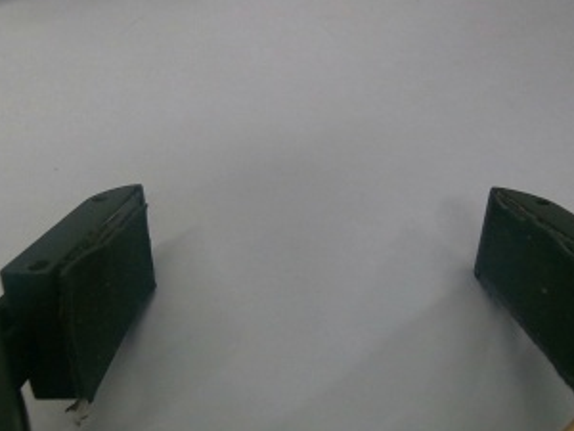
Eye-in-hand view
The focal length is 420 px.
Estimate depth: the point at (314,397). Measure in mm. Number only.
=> 87
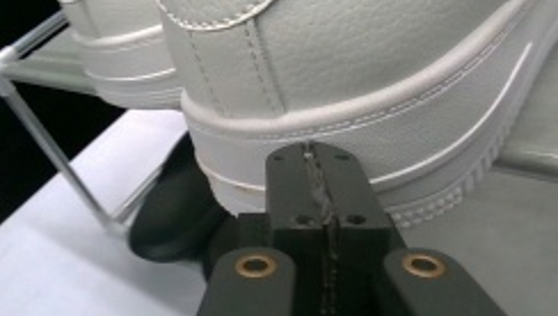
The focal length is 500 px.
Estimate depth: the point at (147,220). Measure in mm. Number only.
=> 416
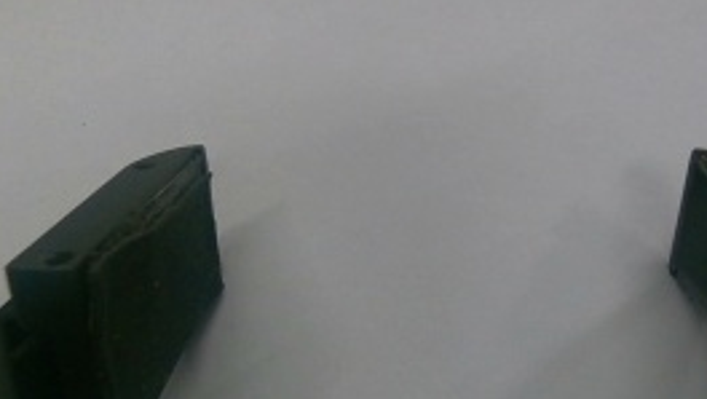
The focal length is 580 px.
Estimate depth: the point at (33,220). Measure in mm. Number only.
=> 113
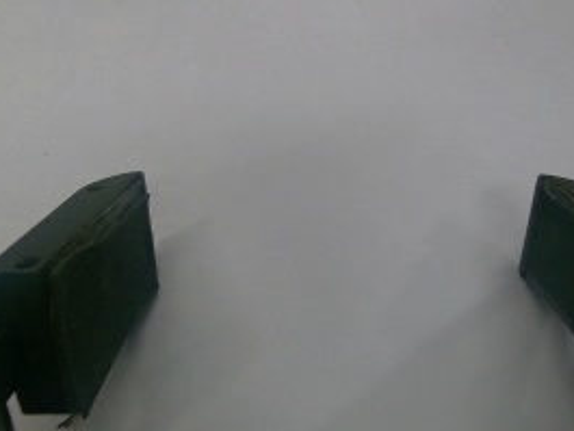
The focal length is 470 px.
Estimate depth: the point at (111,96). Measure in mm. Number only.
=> 134
